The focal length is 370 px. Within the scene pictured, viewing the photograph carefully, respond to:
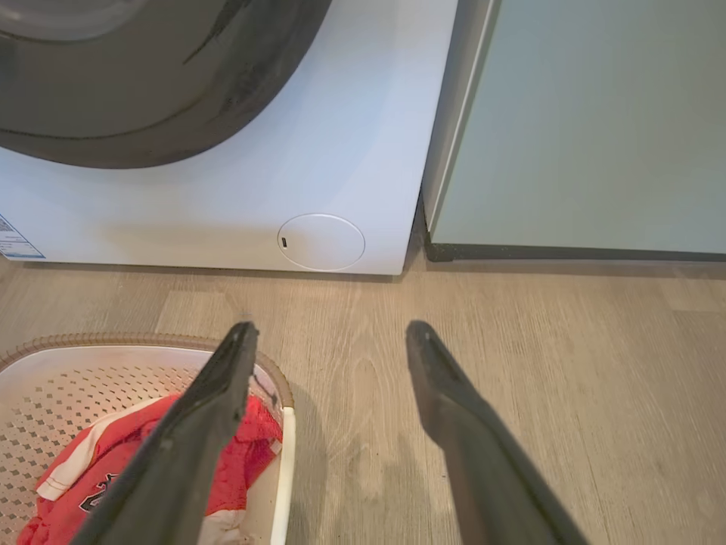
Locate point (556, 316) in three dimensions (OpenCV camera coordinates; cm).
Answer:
(26.7, 6.0, 54.3)

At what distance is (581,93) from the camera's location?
334 millimetres

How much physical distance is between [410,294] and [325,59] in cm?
34.2

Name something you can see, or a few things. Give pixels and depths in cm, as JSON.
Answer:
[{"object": "basket", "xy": [72, 372], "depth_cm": 33.9}]

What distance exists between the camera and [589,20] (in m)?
0.287

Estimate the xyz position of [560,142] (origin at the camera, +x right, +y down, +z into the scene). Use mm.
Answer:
(190, -126, 376)

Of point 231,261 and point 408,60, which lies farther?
point 231,261

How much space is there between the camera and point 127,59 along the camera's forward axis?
265 millimetres

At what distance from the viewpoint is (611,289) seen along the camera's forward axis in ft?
1.896

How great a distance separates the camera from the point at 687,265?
61.4 centimetres

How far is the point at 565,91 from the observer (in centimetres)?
33.2

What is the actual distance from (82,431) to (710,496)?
68.1 cm

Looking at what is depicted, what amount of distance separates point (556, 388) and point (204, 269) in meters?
0.506

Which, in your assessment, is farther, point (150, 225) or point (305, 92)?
point (150, 225)

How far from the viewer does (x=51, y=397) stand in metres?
0.342

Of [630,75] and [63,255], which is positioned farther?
[63,255]

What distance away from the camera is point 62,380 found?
0.340m

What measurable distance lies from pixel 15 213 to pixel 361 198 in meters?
0.440
